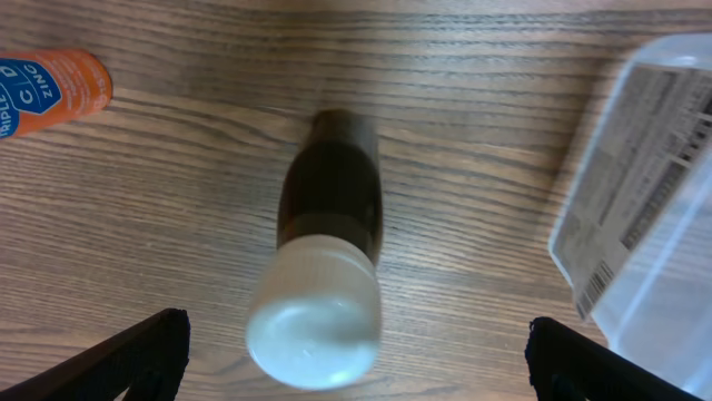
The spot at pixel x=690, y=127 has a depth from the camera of 4in.
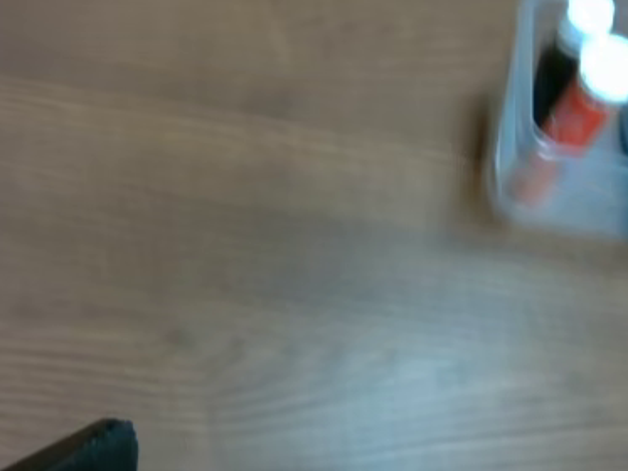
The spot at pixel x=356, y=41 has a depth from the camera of 17in.
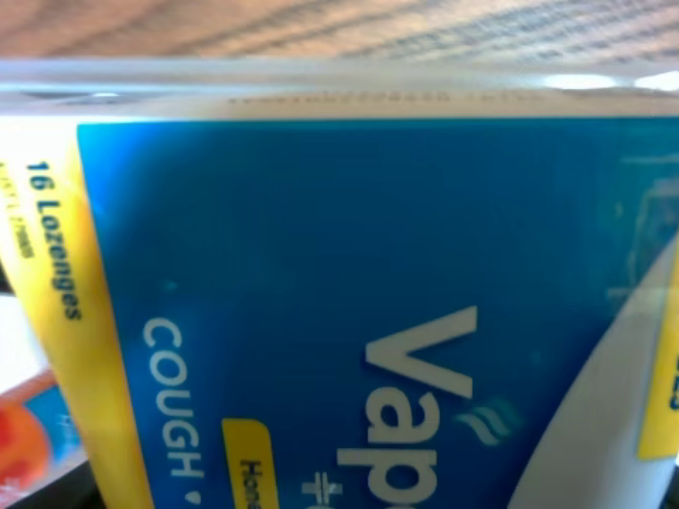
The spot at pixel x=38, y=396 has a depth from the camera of 6in.
